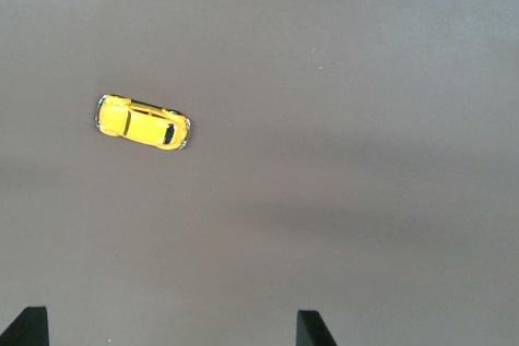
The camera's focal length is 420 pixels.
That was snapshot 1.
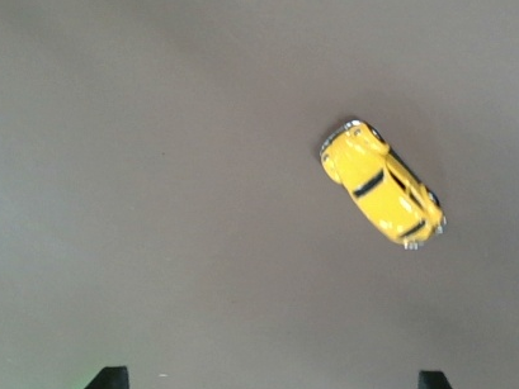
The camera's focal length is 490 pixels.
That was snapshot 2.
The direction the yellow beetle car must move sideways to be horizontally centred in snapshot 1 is right.
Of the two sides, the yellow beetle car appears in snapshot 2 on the right.
